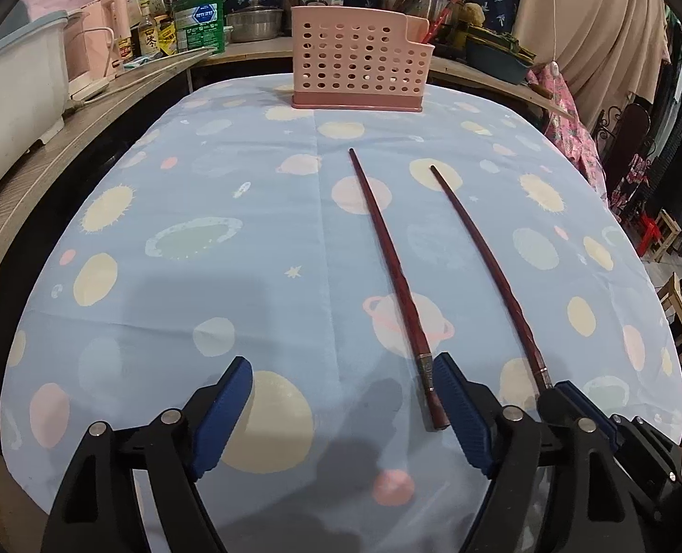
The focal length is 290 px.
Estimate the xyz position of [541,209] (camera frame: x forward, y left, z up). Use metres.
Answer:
(0.235, -0.206, 0.070)

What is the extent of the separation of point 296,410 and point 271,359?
2.9 cm

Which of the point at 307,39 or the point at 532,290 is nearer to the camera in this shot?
the point at 532,290

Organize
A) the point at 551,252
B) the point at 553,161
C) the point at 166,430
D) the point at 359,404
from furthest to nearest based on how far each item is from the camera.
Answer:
the point at 553,161, the point at 551,252, the point at 359,404, the point at 166,430

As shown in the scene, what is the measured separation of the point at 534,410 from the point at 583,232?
0.726ft

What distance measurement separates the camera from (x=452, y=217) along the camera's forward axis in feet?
0.689

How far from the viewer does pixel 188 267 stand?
167 millimetres

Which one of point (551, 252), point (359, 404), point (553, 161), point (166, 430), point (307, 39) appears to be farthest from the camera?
point (553, 161)

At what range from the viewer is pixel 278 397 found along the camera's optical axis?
12.6 centimetres

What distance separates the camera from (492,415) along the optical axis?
2.82 inches

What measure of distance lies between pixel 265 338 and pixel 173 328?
0.057 m

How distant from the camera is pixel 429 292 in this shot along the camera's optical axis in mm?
167

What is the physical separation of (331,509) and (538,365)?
142 mm

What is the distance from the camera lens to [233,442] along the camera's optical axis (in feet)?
0.362

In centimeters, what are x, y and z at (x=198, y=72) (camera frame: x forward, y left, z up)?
(51.8, 36.1, 52.0)

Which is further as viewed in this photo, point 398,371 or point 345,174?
point 345,174

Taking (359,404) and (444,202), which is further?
(444,202)

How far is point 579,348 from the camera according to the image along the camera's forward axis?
0.146 meters

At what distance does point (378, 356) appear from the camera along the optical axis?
0.466 ft

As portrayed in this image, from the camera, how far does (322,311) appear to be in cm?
15.6

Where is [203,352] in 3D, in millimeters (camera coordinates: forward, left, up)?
(136, 73, -40)

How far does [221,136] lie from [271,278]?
0.699 ft

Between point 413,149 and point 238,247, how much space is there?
0.667 feet
